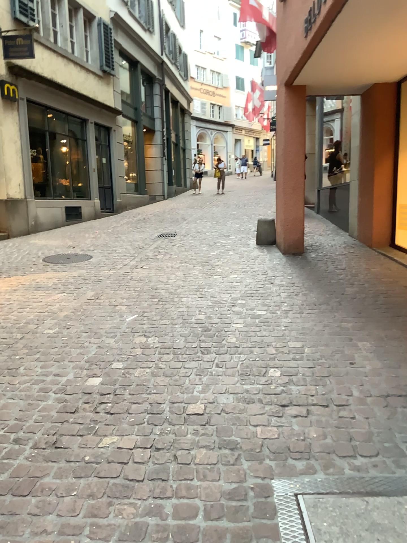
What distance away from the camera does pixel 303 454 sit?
202cm

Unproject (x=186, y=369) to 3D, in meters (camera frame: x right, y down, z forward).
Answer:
(-0.10, 0.67, 2.91)

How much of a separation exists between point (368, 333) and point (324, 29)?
263 centimetres

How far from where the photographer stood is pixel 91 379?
281 cm

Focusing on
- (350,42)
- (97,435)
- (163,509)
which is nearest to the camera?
(163,509)

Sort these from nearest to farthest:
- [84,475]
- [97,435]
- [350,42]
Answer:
[84,475]
[97,435]
[350,42]

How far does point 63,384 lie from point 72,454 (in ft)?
2.45

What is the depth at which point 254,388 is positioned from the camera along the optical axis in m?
2.61

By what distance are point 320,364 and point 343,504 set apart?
1193 millimetres

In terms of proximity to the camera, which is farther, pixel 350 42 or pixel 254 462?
pixel 350 42

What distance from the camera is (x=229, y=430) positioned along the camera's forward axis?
2.21 metres

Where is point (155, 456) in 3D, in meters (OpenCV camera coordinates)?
(-0.22, 0.86, 2.04)

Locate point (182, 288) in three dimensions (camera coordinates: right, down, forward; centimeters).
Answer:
(-21, 24, 473)

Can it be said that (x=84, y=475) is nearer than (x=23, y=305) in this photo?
Yes

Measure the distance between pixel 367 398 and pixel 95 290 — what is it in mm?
3119

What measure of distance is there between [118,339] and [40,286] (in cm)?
195

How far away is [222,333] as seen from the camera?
137 inches

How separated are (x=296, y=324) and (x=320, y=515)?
198 cm

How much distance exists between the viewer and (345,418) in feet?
7.46

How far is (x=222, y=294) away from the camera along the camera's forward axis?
4.46m

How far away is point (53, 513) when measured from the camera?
67.9 inches

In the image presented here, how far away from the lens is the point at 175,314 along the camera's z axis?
3965mm

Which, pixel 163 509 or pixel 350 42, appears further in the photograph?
pixel 350 42
